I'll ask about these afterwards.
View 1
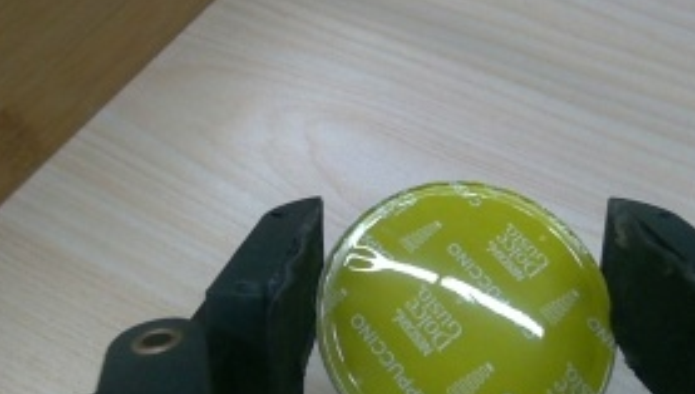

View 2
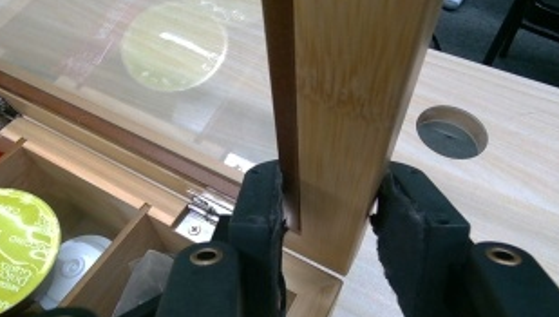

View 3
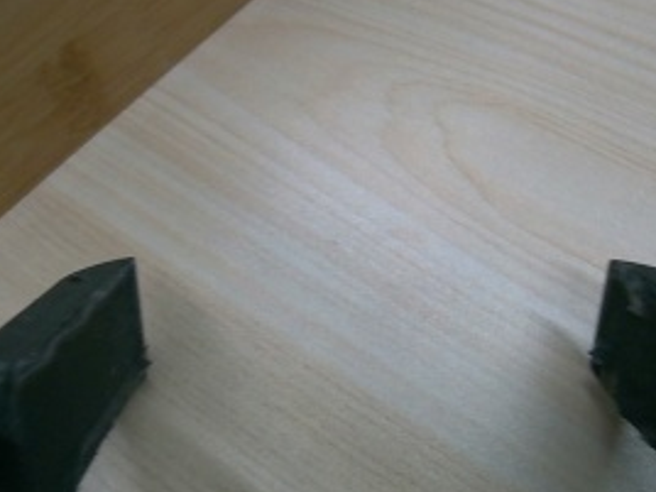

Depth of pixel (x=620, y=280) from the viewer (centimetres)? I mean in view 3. I'd say 7.9 centimeters.
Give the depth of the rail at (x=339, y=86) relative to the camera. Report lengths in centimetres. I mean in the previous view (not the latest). Approximately 6.7 centimeters.
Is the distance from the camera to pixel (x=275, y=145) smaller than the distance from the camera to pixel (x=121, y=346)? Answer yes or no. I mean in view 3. No.
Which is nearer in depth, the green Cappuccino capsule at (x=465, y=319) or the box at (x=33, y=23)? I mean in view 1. The nearer one is the green Cappuccino capsule.
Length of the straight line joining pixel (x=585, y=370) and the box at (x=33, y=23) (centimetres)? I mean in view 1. Close to 15.9 centimeters.
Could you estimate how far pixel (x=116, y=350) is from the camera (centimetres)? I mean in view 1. The depth is 6.5 centimeters.
